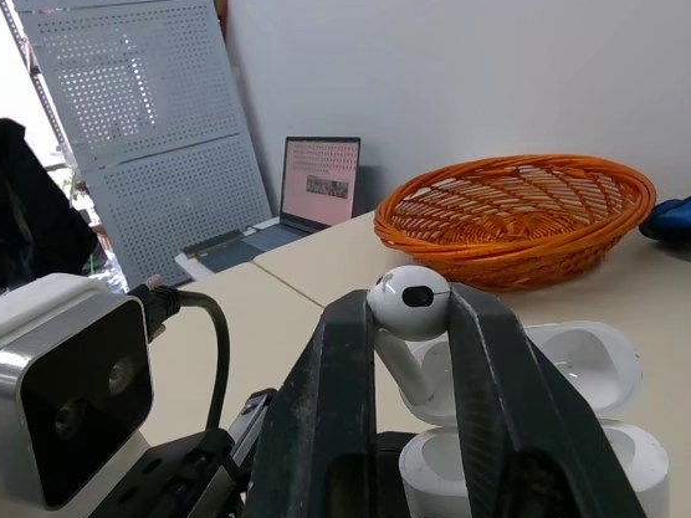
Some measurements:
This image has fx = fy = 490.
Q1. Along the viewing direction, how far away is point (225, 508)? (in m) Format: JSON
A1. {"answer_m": 0.142}

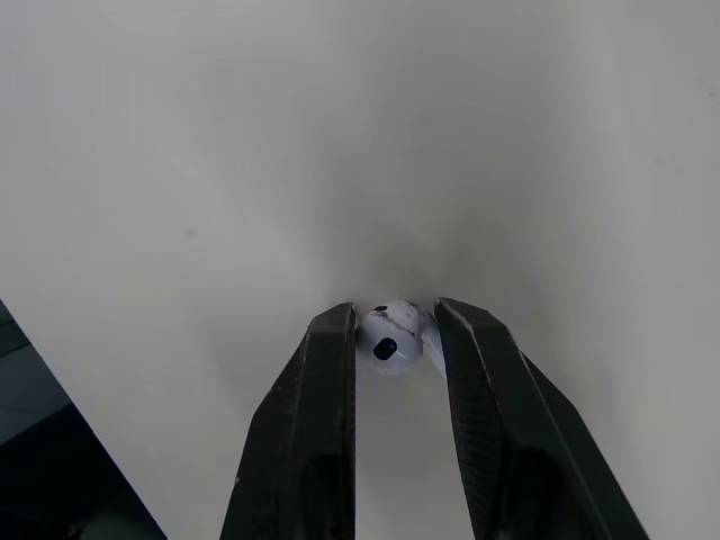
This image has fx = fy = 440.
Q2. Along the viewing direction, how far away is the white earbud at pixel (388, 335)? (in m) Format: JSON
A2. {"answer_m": 0.095}

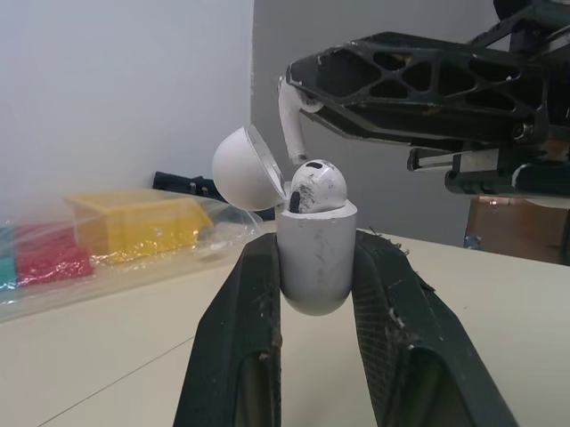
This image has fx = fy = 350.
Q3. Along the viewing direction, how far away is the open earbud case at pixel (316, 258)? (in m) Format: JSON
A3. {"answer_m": 0.080}

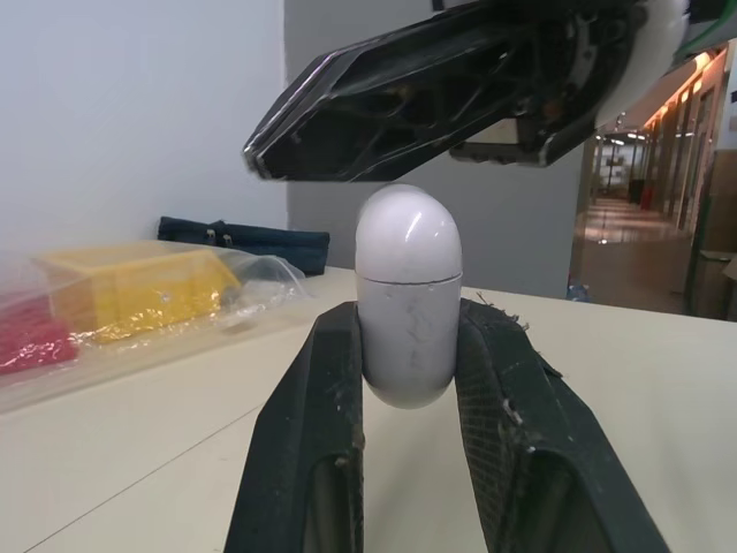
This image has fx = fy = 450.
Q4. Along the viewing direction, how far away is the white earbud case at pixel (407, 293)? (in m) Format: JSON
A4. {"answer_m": 0.080}

